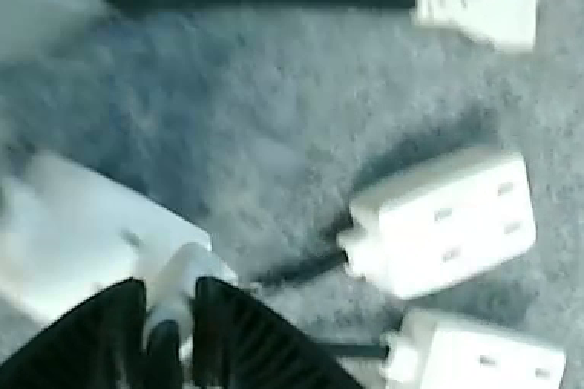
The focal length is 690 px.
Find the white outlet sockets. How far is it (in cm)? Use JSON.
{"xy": [436, 221], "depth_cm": 18.9}
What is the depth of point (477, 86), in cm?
19.9
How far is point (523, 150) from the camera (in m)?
0.208
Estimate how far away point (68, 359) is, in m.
0.103
